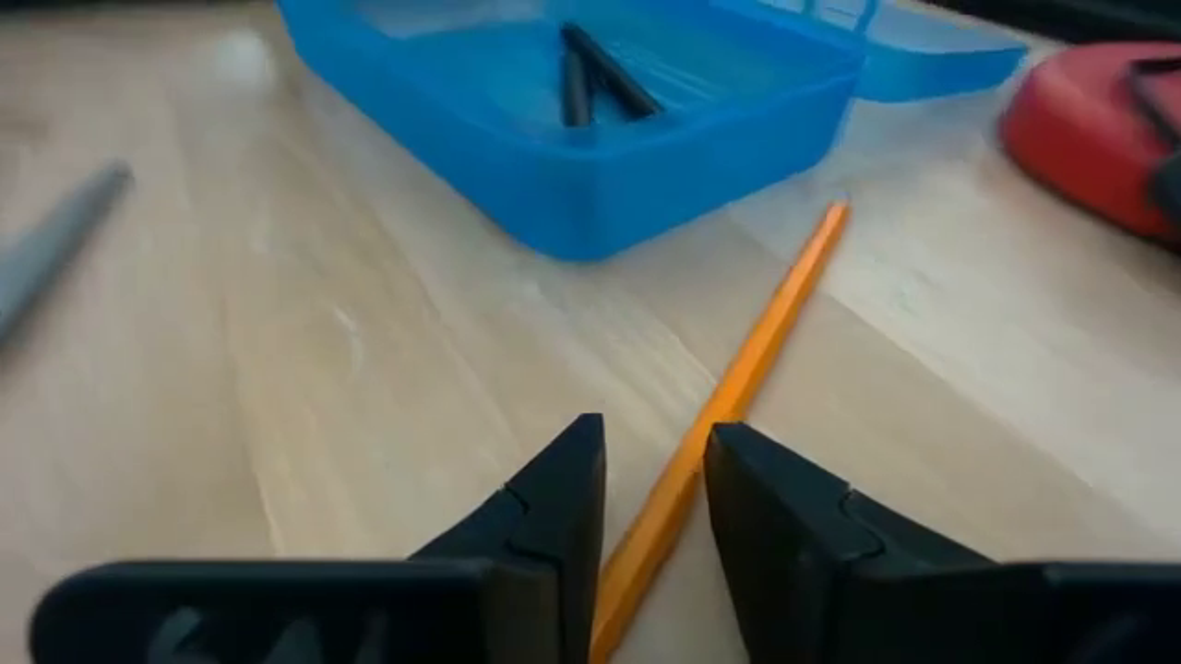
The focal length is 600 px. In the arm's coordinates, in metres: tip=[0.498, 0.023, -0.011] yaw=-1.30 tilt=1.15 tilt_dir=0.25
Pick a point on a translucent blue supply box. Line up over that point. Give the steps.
Translucent blue supply box: at (609, 111)
Spot straight below the gripper: (646, 470)
Error right in the picture ≈ -0.005 m
Error up in the picture ≈ 0.163 m
Picture right, in the arm's axes = (cos(yaw), sin(yaw)) = (cos(-1.30), sin(-1.30)) = (0.267, -0.964)
Picture up, in the arm's axes = (-sin(yaw), cos(yaw)) = (0.964, 0.267)
Move = error right · picture right + error up · picture up = -0.005 · (0.267, -0.964) + 0.163 · (0.964, 0.267) = (0.156, 0.048) m
Target = tip + move = (0.498, 0.023) + (0.156, 0.048) = (0.654, 0.071) m
Length of the move = √(0.156² + 0.048²) = 0.163 m
Lined up before moving (within 0.02 m)? 0.163 ≥ 0.02, so no
